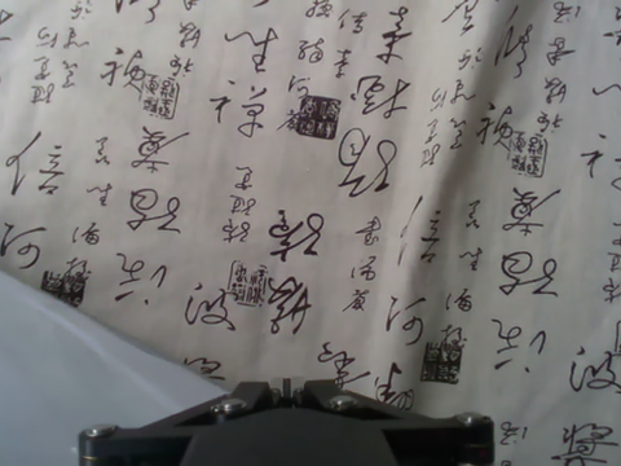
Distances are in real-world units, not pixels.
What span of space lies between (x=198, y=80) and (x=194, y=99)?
0.014 meters

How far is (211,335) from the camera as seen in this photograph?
42.5cm

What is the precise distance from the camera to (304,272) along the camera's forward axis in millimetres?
426

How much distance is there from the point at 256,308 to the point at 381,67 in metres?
0.198

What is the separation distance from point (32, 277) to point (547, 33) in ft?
1.368

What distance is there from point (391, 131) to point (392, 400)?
19.1cm

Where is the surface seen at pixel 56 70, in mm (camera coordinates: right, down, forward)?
(-189, -121, 432)

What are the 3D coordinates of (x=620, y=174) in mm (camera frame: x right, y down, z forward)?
(223, -42, 427)

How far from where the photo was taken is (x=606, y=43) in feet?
1.413

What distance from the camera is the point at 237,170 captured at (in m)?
0.431

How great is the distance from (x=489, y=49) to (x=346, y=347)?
23.0cm

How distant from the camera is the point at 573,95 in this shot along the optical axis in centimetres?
43.0

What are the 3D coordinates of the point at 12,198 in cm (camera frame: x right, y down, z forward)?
(-22.1, -2.5, 43.0)

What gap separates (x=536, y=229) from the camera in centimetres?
42.6

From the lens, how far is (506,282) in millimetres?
425

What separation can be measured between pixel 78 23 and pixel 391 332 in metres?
0.323

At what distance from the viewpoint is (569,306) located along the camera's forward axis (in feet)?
1.392

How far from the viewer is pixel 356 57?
42.9 centimetres
